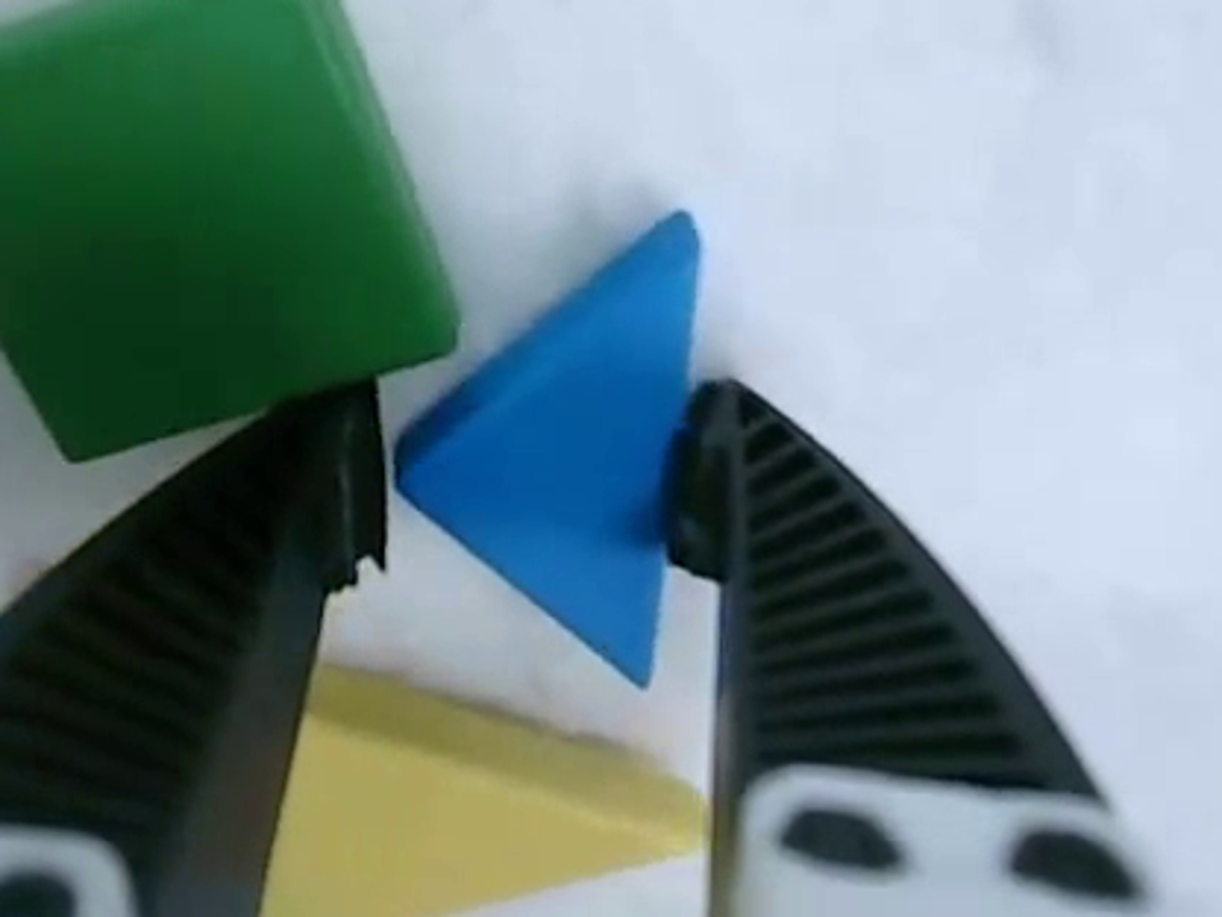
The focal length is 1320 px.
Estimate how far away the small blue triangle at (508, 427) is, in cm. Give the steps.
Physical size ≈ 2.2 cm
Endpoints: (422, 417), (667, 448)
Apparent size = √((667 - 422)² + (448 - 417)²) = 247 px
Distance from the camera = focal length × physical size / apparent size = 1320 × 2.2 / 247 = 11.8 cm
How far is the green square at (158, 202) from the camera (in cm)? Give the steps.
Physical size ≈ 3.4 cm
Endpoints: (88, 0), (234, 416)
Apparent size = √((234 - 88)² + (416 - 0)²) = 441 px
Distance from the camera = focal length × physical size / apparent size = 1320 × 3.4 / 441 = 10.2 cm
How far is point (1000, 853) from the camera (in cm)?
7.5
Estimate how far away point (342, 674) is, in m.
0.13
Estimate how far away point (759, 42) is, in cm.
10.4
